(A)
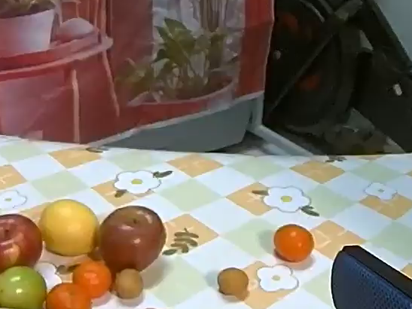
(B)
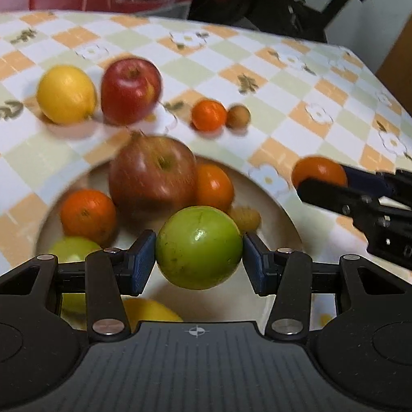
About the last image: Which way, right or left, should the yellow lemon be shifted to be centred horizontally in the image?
Right
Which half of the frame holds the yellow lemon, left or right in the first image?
Left
